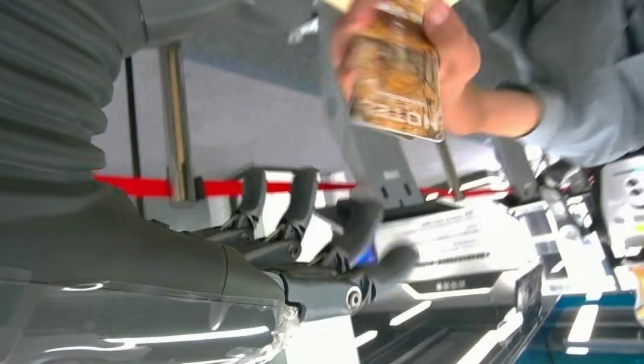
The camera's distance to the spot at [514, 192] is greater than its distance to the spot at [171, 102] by 2.01 metres.
